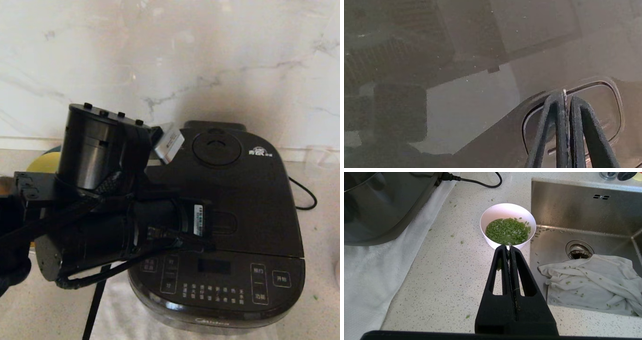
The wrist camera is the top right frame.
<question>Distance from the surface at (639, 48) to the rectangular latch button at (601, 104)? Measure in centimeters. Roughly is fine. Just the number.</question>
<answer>5</answer>
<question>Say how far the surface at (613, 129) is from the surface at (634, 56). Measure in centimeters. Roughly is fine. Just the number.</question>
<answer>5</answer>
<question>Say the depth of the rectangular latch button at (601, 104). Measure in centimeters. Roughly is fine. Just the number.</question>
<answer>15</answer>
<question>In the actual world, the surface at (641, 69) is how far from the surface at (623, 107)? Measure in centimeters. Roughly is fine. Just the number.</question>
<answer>3</answer>
